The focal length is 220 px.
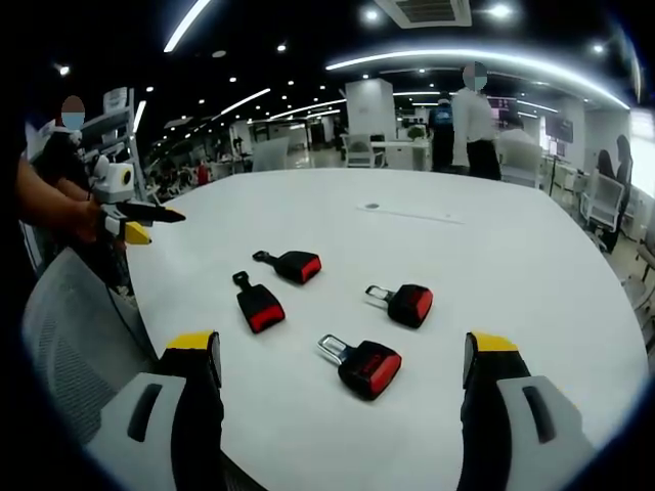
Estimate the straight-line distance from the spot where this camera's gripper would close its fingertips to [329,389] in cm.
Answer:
10.3

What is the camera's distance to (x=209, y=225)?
675 millimetres

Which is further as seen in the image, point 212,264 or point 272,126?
point 272,126

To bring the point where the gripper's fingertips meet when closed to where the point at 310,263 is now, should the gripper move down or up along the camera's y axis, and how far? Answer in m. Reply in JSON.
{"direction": "up", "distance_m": 0.026}

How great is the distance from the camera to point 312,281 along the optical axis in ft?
1.123

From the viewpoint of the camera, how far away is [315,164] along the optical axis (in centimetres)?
478.0

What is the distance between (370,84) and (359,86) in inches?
11.57

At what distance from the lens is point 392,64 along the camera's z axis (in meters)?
3.615

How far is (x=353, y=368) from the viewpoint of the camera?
174mm

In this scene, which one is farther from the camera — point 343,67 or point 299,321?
point 343,67

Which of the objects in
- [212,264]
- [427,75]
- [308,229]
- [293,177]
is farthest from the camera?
[427,75]

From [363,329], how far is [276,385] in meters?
0.122

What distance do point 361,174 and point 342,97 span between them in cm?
561.9

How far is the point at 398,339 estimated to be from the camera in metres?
0.225

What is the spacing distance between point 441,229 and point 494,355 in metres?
0.427

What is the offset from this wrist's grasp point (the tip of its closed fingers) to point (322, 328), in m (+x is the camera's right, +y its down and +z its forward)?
(-0.018, 0.048, 0.129)

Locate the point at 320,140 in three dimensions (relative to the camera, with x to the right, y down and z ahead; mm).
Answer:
(-363, -2832, 5638)

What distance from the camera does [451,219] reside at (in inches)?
19.21

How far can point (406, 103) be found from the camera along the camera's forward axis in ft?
15.981

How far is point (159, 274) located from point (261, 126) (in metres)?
6.651

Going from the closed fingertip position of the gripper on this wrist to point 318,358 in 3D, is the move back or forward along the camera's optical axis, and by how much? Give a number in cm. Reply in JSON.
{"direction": "forward", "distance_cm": 9.0}

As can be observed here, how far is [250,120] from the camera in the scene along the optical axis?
5.645 meters

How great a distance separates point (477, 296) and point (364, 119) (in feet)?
17.637

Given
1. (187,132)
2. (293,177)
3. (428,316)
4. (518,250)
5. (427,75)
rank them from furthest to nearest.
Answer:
1. (187,132)
2. (427,75)
3. (293,177)
4. (518,250)
5. (428,316)

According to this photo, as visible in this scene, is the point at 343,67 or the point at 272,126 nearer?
the point at 343,67

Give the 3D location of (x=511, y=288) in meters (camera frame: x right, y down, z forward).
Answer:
(0.278, 0.075, 0.248)

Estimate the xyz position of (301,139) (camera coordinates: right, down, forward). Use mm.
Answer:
(-948, -2974, 5807)
